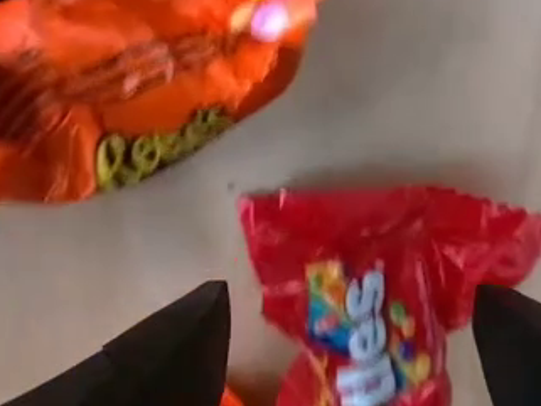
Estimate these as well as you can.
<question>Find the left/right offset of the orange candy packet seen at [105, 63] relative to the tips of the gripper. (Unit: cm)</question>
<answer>Left 3.8 centimeters.</answer>
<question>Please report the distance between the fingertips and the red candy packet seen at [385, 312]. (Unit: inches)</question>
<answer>0.5 inches.</answer>
